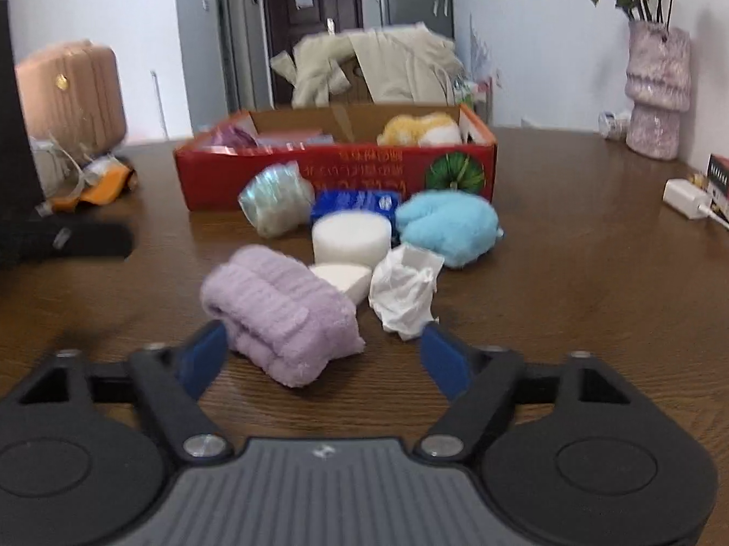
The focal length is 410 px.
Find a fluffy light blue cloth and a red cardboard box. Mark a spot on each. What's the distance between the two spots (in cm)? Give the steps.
Fluffy light blue cloth: pixel (449, 224), depth ≈ 29.7 cm
Red cardboard box: pixel (341, 172), depth ≈ 37.9 cm
Gap in the image plane ≈ 9.4 cm
Depth gap = 37.9 - 29.7 = 8.2 cm
Straight-line distance = √(gap in the image plane² + depth gap²) = √(9.4² + 8.2²) = 12.5 cm
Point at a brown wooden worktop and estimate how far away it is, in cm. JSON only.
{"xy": [569, 302], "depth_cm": 24.5}
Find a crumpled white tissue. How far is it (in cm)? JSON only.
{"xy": [406, 291], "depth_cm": 23.2}
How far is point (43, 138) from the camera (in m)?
0.608
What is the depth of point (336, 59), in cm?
117.9
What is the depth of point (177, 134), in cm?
288.3
